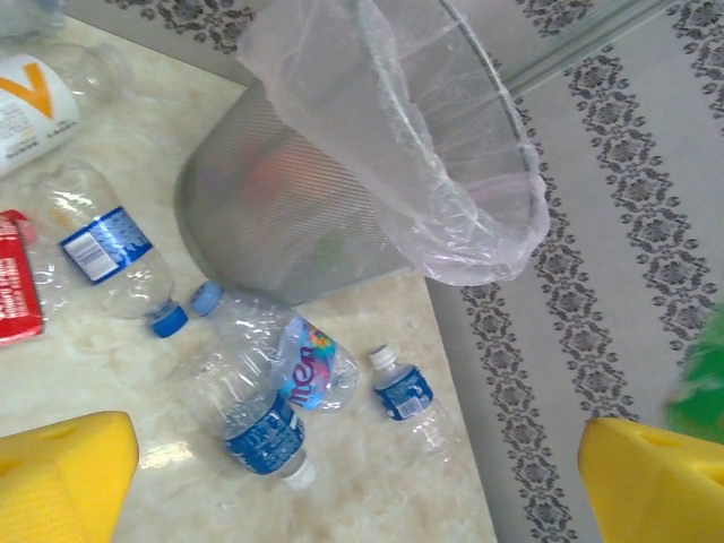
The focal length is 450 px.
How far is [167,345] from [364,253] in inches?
7.80

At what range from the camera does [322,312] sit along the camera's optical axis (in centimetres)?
56.3

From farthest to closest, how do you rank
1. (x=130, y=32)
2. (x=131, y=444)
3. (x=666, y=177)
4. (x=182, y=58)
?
(x=666, y=177), (x=182, y=58), (x=130, y=32), (x=131, y=444)

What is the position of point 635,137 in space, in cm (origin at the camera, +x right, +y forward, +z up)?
(38.6, 60.5, 18.9)

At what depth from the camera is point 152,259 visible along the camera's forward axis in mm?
363

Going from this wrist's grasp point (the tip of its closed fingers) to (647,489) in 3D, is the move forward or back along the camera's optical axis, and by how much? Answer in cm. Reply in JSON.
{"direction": "back", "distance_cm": 2.0}

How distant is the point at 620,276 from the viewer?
0.61 m

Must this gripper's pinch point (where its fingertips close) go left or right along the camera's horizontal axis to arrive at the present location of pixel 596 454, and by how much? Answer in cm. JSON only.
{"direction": "right", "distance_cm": 4.8}

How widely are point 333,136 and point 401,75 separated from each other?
5.6 cm

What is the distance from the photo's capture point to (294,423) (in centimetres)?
40.1

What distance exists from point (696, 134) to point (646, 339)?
0.27 metres

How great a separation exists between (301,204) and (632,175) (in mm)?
505

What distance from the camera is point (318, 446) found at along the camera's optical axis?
1.607 ft

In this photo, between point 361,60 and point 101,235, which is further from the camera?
point 101,235

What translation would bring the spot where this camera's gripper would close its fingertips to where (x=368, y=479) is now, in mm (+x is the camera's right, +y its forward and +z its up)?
(16, 434, -209)

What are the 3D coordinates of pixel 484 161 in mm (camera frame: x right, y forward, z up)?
(138, 470, 121)

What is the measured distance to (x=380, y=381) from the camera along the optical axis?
574mm

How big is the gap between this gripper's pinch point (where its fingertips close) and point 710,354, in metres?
0.17

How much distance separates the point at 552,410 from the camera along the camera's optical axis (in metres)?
0.67

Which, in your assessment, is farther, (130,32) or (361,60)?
(130,32)

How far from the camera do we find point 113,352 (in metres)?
0.37

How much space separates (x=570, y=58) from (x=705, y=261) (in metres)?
0.34

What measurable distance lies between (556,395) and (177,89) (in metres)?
0.66

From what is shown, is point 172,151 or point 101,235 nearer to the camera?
point 101,235

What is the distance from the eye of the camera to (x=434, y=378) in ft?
2.29

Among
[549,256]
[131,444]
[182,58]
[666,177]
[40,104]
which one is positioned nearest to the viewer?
[131,444]

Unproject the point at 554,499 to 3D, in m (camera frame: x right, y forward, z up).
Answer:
(0.305, 0.670, -0.341)
